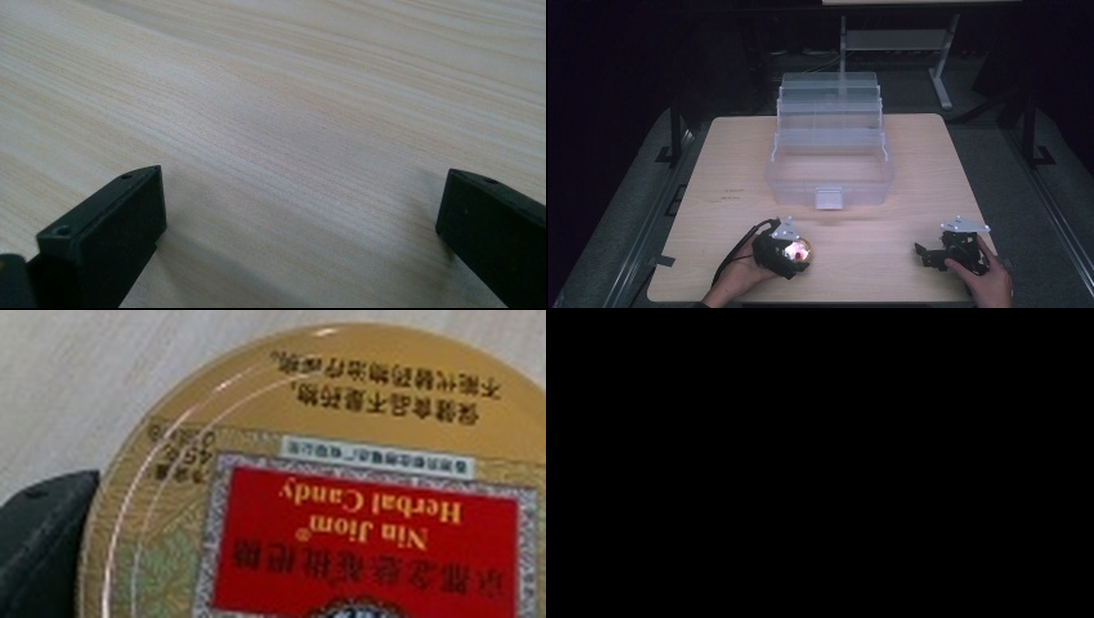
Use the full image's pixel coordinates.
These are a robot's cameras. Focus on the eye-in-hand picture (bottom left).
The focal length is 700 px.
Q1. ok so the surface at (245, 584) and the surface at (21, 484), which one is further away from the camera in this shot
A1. The surface at (21, 484).

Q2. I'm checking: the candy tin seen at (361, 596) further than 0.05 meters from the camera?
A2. Yes.

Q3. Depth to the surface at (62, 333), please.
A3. 0.125 meters.

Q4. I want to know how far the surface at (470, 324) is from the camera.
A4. 0.127 meters.

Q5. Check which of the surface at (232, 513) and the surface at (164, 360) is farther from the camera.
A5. The surface at (164, 360).

